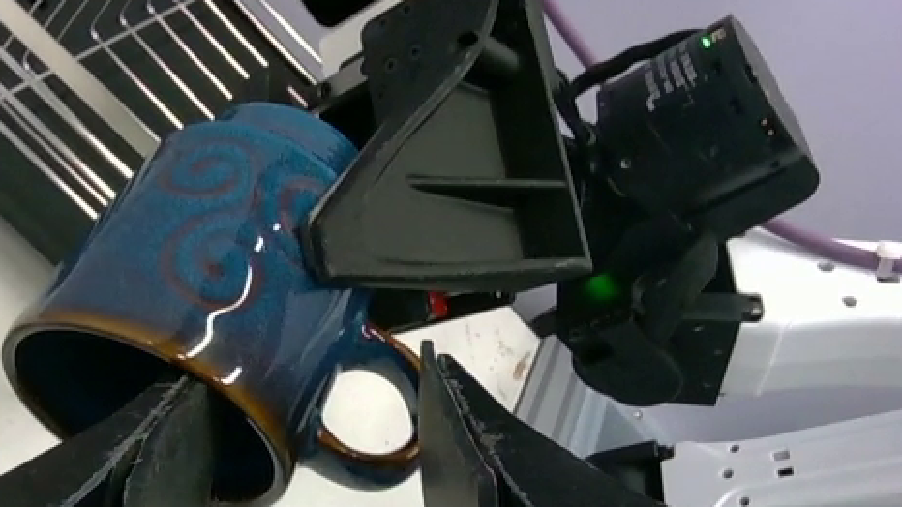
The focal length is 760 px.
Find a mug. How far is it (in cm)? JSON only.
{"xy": [190, 277], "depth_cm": 13.7}
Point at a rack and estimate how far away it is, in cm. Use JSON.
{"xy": [64, 20], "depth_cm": 48.8}
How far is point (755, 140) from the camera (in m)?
0.24
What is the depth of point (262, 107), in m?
0.17
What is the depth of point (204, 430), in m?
0.14
